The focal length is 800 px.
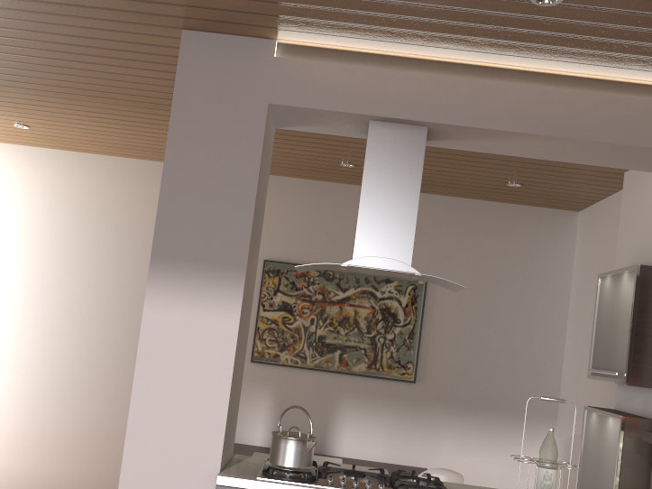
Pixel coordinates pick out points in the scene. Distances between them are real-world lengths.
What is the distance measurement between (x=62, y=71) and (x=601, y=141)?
2.70 meters

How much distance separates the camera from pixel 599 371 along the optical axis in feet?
13.9

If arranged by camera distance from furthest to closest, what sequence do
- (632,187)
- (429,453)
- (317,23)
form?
(429,453) > (632,187) > (317,23)

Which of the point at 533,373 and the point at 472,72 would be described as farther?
the point at 533,373

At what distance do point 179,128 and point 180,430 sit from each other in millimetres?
1245

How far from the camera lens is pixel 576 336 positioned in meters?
5.87

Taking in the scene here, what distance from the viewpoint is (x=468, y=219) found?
20.5 feet

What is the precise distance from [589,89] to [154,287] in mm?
1976

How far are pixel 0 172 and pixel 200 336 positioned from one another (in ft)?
12.6

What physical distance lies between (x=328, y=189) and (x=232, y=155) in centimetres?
299

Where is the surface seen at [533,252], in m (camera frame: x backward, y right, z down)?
(-6.21, 1.60, 0.06)

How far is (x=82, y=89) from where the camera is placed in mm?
4516

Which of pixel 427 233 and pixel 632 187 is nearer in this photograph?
pixel 632 187

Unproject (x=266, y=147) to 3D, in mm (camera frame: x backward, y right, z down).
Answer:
(-3474, -257, -417)

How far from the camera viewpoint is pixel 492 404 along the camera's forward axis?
6.08m

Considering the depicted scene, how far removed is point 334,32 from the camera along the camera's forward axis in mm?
3226

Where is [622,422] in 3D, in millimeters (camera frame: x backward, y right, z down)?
(-3895, 1450, 871)

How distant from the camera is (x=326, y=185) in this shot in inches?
248

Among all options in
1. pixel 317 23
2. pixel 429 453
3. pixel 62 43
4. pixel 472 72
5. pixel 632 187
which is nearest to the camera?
pixel 317 23

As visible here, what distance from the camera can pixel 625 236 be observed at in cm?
470

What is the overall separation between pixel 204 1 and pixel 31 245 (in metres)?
3.81

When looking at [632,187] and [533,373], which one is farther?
[533,373]

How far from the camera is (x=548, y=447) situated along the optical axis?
11.3ft
